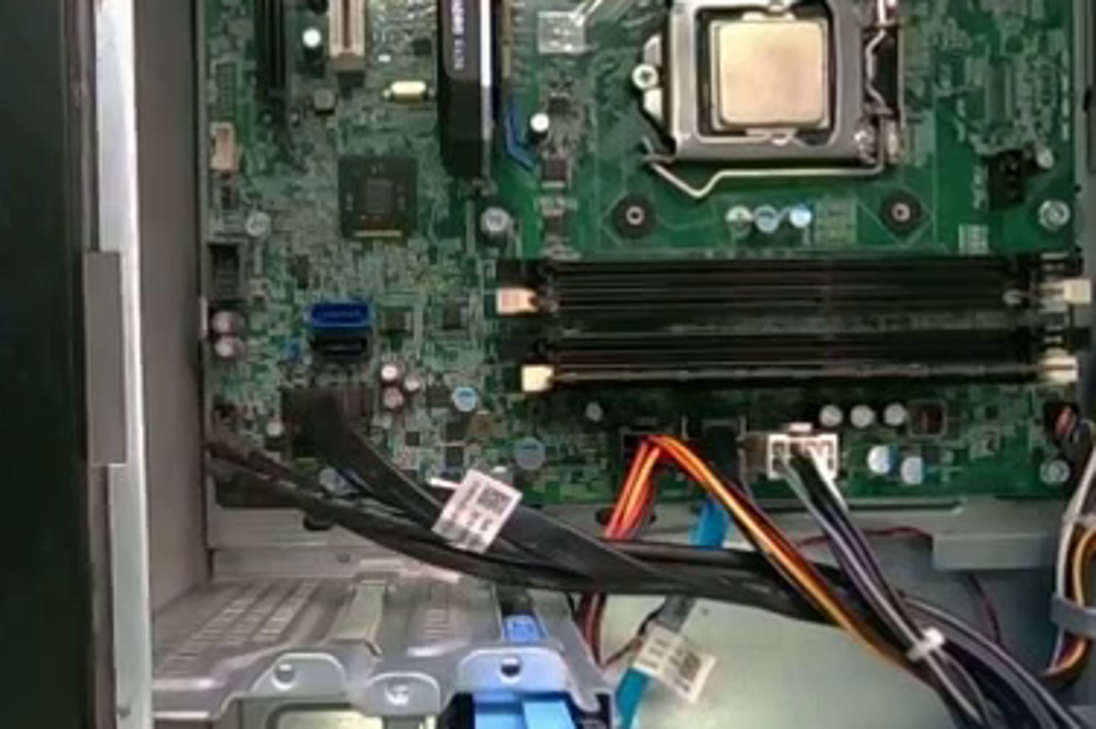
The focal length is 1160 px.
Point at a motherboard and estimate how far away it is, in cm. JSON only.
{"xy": [639, 62], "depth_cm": 31.9}
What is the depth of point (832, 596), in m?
0.271
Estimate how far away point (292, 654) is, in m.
0.193
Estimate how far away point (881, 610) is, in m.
0.271
